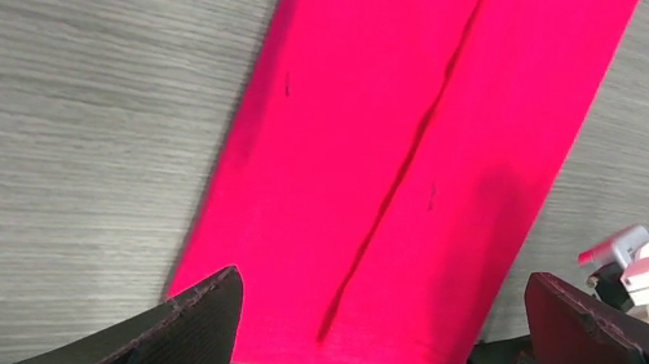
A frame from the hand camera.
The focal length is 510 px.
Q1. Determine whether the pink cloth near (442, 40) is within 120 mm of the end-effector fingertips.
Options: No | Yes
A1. No

